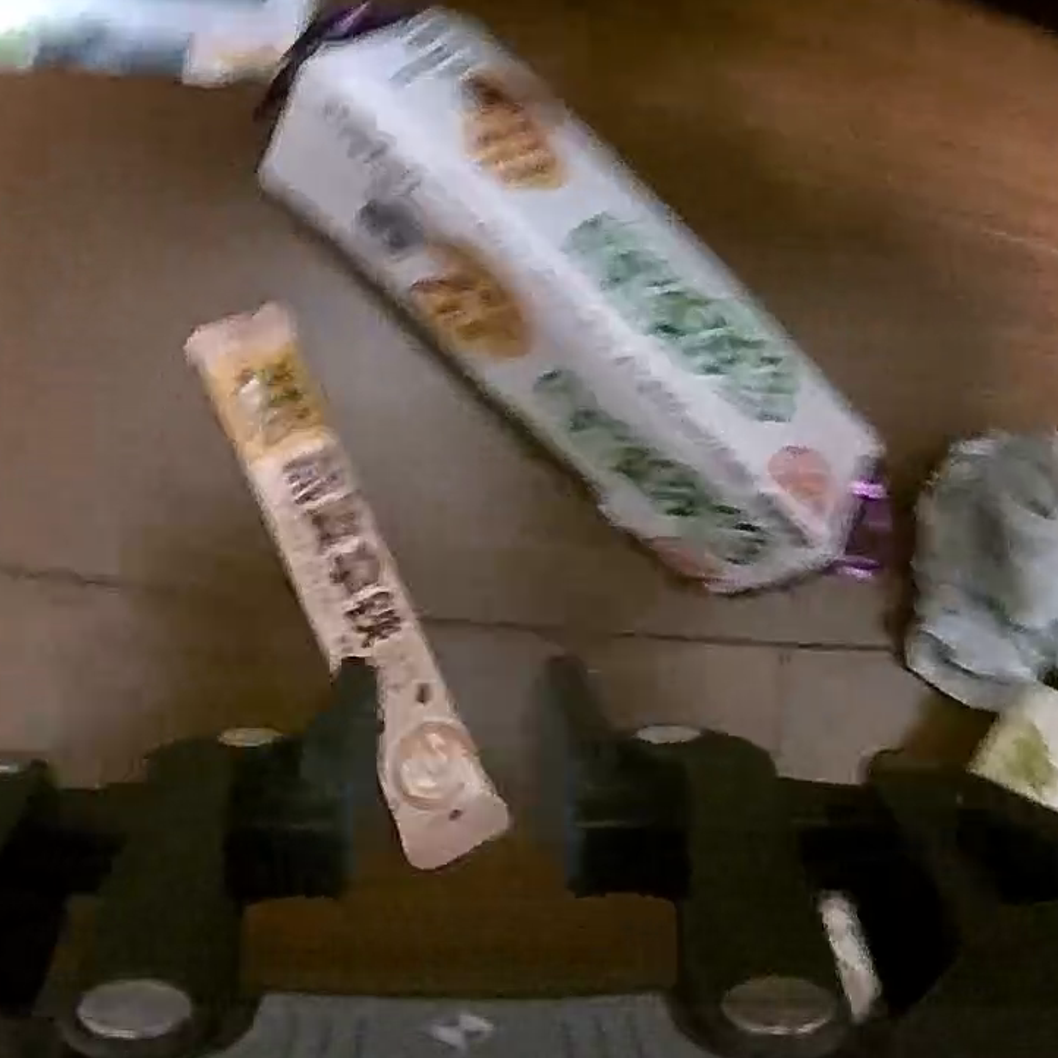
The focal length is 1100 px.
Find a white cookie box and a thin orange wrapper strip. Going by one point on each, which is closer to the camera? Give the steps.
White cookie box: pixel (416, 144), depth ≈ 25.4 cm
Thin orange wrapper strip: pixel (270, 408), depth ≈ 29.0 cm
Comparison: 25.4 < 29.0
Answer: white cookie box
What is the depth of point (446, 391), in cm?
30.1
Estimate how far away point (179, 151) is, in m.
0.292
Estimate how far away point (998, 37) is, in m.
0.360
